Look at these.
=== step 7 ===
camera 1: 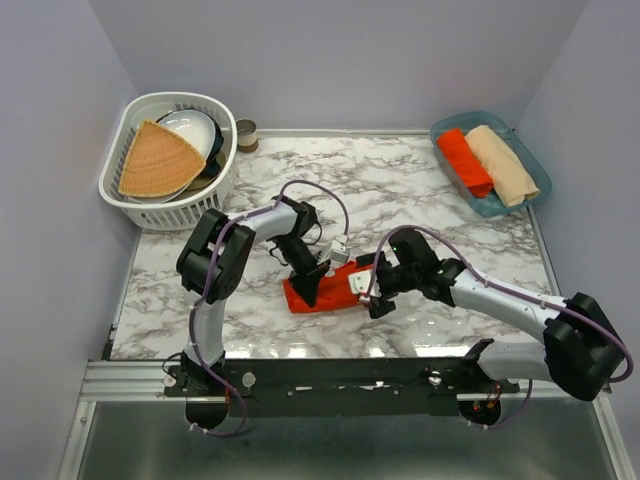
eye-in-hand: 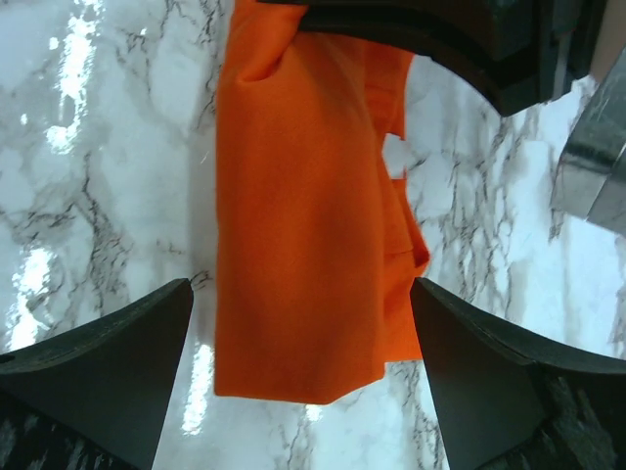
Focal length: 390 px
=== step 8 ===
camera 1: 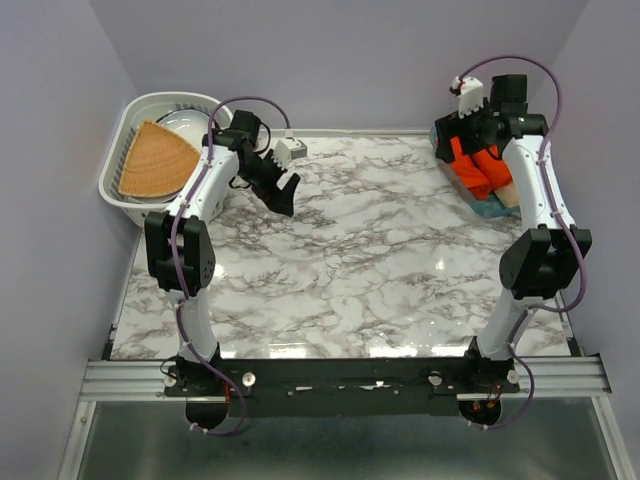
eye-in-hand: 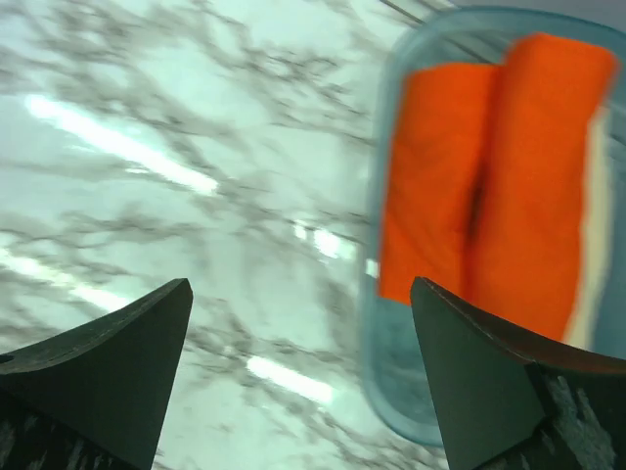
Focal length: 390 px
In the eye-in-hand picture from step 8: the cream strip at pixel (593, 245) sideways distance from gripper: 25 cm to the right
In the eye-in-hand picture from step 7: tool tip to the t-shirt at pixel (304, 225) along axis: 3 cm
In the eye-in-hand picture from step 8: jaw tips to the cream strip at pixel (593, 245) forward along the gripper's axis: 13 cm
